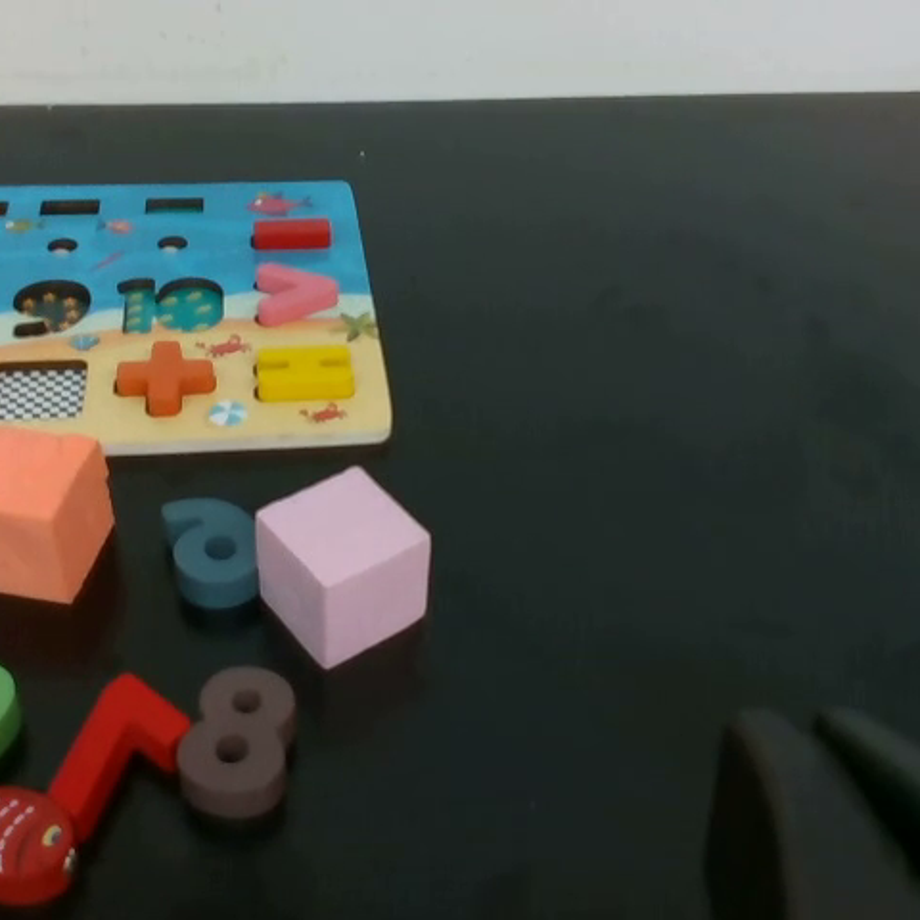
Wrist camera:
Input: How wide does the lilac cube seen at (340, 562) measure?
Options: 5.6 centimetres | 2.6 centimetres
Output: 5.6 centimetres
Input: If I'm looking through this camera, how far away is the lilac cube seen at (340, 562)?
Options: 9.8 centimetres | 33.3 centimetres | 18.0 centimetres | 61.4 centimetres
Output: 33.3 centimetres
